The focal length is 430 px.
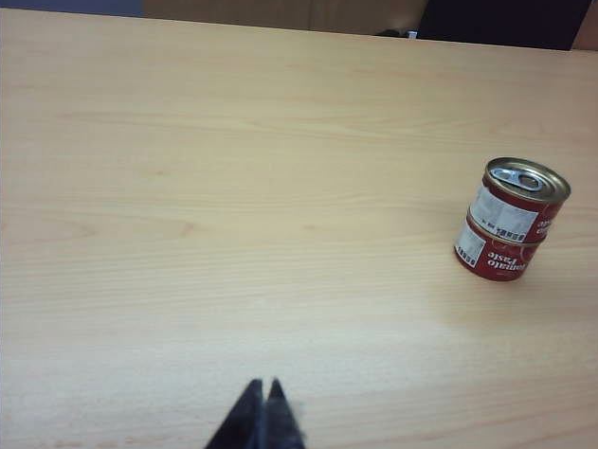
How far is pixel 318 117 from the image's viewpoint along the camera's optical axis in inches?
20.43

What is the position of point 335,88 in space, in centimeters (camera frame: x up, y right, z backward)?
(19.2, 5.2, -60.8)

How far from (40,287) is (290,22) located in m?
1.361

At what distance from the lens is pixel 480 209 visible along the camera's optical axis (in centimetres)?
29.8

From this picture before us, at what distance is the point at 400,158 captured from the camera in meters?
0.455

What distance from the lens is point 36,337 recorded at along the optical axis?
0.243 metres

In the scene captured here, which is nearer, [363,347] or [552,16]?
[363,347]

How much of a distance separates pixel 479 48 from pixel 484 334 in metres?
0.780

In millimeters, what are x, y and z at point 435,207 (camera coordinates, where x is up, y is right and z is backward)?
(15, 123, -386)

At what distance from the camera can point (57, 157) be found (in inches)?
15.39

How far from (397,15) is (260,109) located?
1.145 metres

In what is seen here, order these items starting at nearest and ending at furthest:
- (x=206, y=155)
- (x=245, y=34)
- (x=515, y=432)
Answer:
(x=515, y=432)
(x=206, y=155)
(x=245, y=34)

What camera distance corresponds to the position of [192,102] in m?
0.517

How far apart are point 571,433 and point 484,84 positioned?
58.9cm

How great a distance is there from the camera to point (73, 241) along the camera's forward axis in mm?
307

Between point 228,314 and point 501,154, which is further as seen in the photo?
point 501,154

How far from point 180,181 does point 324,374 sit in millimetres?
220

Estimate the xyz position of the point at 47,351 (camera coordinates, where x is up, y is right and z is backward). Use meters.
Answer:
(-0.069, -0.136, -0.236)

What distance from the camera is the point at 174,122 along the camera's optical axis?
1.542ft

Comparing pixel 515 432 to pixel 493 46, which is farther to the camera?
pixel 493 46

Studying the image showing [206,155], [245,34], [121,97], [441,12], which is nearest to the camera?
[206,155]

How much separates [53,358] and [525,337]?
279mm

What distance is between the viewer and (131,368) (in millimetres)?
233
